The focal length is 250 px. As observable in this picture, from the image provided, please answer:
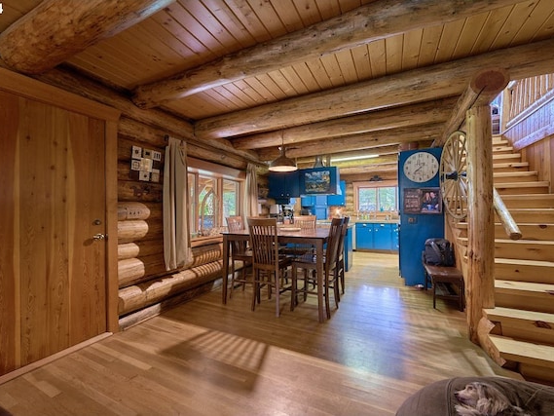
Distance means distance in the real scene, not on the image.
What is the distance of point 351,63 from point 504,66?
4.13 feet

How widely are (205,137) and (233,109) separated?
68 centimetres

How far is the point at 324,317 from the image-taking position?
292cm

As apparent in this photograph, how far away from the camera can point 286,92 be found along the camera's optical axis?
2.97 meters

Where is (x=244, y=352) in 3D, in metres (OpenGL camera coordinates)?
(-0.29, -1.28, -2.21)

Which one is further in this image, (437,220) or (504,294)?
(437,220)

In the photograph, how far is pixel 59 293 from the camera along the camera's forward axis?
6.99ft

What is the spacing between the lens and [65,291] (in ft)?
7.12

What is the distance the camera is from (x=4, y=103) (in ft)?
5.99

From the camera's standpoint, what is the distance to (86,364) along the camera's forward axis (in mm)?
2006

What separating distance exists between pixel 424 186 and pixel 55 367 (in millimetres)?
4882

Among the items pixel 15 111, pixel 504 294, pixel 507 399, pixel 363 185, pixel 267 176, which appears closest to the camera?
pixel 507 399

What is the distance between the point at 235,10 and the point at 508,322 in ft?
10.4

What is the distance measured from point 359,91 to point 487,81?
3.47 ft

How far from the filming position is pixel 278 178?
5.91 m

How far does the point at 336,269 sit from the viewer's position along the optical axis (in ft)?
10.8

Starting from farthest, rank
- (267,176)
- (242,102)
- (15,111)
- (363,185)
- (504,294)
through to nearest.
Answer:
(363,185) → (267,176) → (242,102) → (504,294) → (15,111)

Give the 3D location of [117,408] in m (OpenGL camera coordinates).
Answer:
(-1.02, -1.28, -1.56)

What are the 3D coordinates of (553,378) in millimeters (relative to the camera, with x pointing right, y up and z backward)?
(1975, -1220, -1861)

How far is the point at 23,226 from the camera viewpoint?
1.93m

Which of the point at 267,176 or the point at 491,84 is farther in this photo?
the point at 267,176

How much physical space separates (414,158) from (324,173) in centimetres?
184

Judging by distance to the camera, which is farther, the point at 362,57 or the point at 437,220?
the point at 437,220
